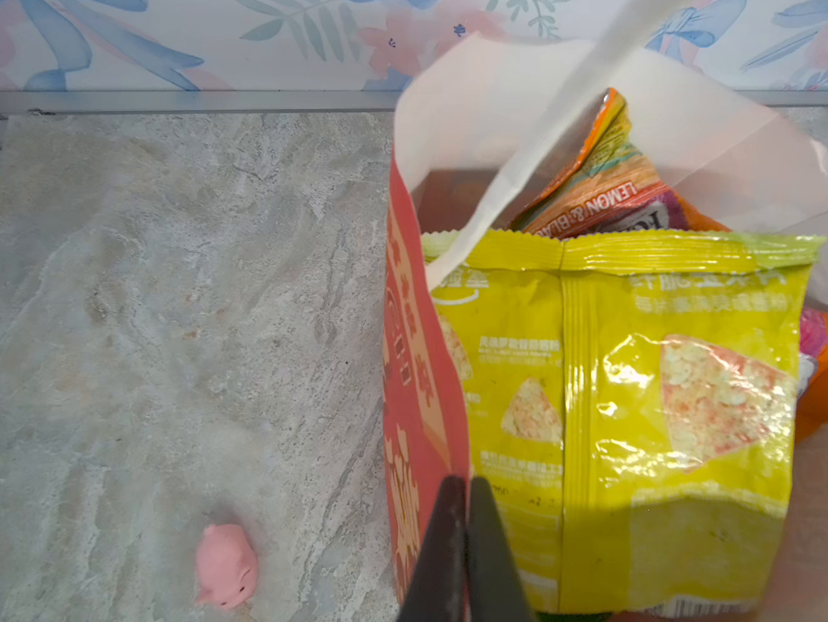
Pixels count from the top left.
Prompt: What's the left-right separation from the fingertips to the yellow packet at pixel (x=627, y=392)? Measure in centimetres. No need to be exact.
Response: right: 5 centimetres

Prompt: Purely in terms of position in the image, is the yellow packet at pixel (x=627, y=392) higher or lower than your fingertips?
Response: higher

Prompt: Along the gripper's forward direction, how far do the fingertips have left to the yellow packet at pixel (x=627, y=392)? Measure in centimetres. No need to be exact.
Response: 3 centimetres

